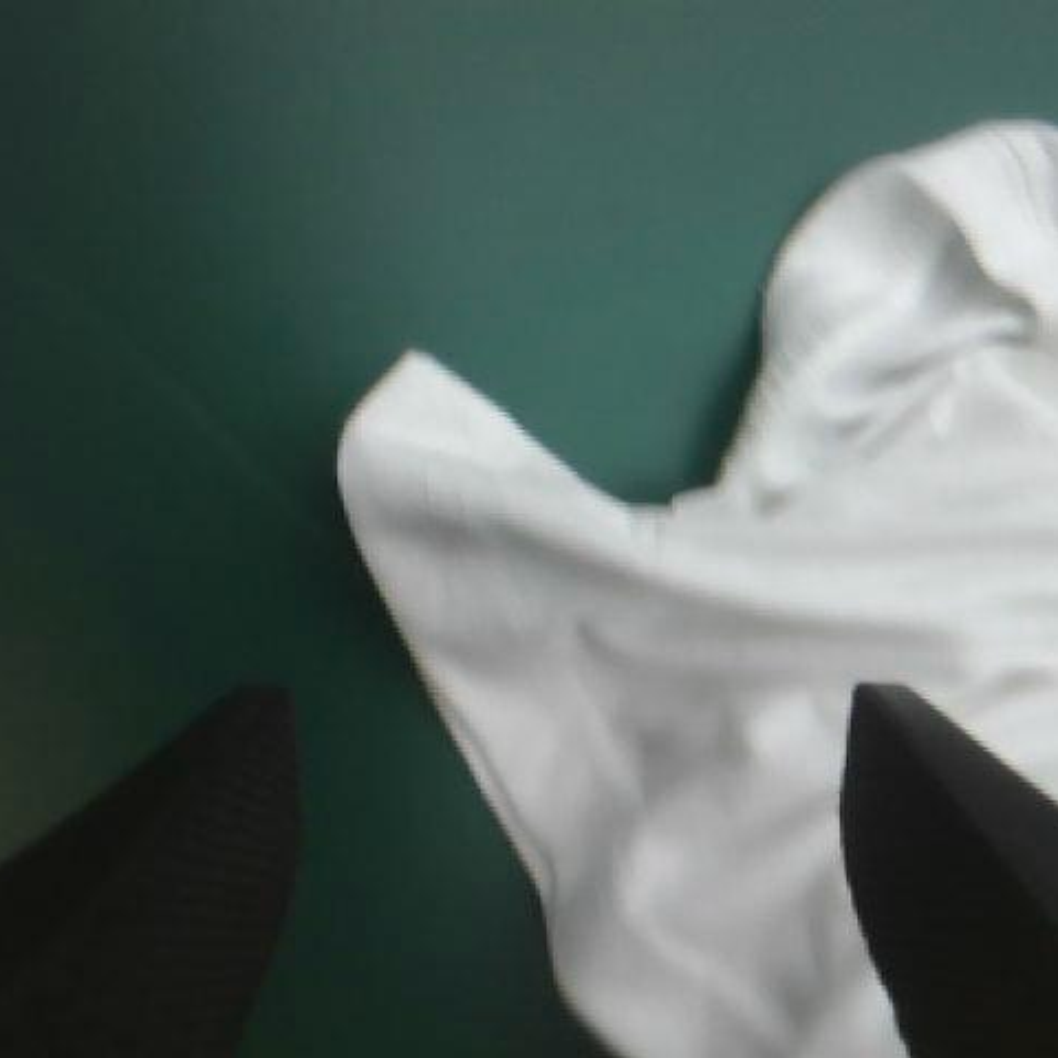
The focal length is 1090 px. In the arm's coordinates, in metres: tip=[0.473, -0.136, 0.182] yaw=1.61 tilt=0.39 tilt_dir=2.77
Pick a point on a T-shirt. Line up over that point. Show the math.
T-shirt: at (931, 552)
Spot straight below the gripper: (498, 631)
Gap right in the picture: about 0.091 m
Gap up in the picture: about 0.012 m
Picture right, in the arm's axes = (cos(yaw), sin(yaw)) = (cos(1.61), sin(1.61)) = (-0.039, 0.999)
Picture up, in the arm's axes = (-sin(yaw), cos(yaw)) = (-0.999, -0.039)
Move = gap right * picture right + gap up * picture up = 0.091 * (-0.039, 0.999) + 0.012 * (-0.999, -0.039) = (-0.016, 0.090) m
Goal = tip + move = (0.473, -0.136) + (-0.016, 0.090) = (0.457, -0.046) m
Distance to move = sqrt((-0.016)^2 + 0.090^2) = 0.091 m
Lined up before moving (within 0.02 m)? 0.091 >= 0.02, so no
